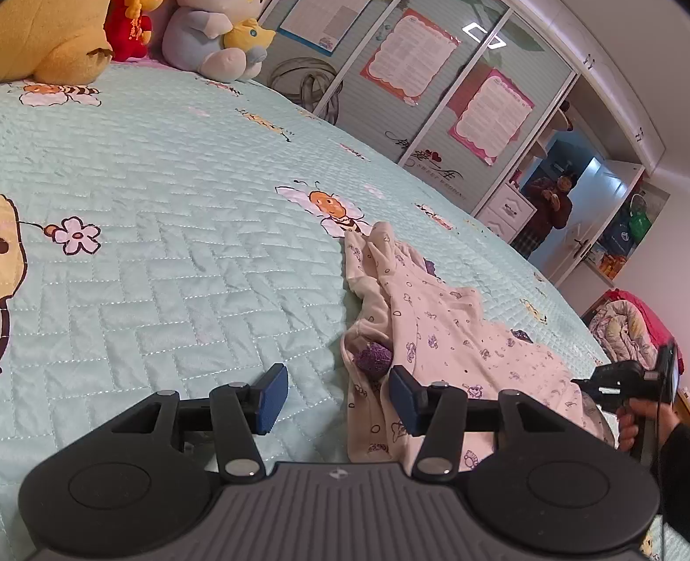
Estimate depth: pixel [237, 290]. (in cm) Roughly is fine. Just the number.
19
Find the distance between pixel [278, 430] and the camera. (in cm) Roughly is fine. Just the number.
14
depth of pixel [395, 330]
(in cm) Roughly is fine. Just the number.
20
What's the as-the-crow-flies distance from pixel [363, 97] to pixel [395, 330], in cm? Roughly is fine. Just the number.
218
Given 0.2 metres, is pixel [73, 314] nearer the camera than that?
Yes.
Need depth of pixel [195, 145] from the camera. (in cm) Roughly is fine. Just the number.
32
